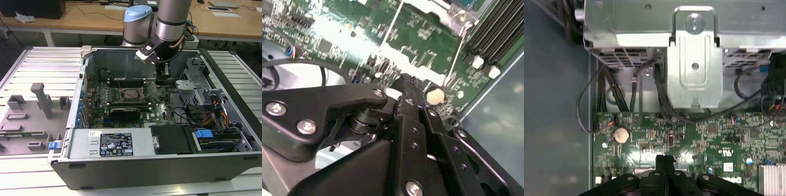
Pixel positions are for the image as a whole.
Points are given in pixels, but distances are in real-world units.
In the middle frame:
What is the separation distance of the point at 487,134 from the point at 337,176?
16.8 cm

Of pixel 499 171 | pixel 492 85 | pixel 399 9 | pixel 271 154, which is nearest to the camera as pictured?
pixel 271 154

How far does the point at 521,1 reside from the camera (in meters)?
0.179

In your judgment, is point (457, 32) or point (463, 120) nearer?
point (457, 32)

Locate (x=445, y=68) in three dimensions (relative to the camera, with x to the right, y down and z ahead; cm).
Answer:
(5.3, -3.0, 21.4)

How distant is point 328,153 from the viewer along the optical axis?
16.4 centimetres

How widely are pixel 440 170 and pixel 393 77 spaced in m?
0.144

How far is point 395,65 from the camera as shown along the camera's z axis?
21.3cm

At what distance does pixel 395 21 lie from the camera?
191 millimetres

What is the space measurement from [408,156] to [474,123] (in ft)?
0.533

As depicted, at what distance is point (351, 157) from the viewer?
72 millimetres

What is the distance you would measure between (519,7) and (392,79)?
131 millimetres

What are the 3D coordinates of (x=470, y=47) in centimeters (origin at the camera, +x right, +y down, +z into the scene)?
(7.4, -4.8, 20.0)

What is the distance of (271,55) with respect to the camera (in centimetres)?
22.5

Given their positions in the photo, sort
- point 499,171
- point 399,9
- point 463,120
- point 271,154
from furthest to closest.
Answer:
point 463,120, point 399,9, point 499,171, point 271,154

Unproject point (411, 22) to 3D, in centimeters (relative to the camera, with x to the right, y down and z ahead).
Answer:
(1.6, -6.9, 19.1)

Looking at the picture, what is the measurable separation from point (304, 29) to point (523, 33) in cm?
20.2

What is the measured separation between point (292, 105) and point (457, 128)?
9.0 centimetres

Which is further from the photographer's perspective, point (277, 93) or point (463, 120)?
point (463, 120)

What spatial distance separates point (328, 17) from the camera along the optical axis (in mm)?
190

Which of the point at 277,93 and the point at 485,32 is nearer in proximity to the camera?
the point at 277,93

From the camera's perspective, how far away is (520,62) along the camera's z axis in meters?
0.196

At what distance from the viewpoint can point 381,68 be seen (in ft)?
0.655
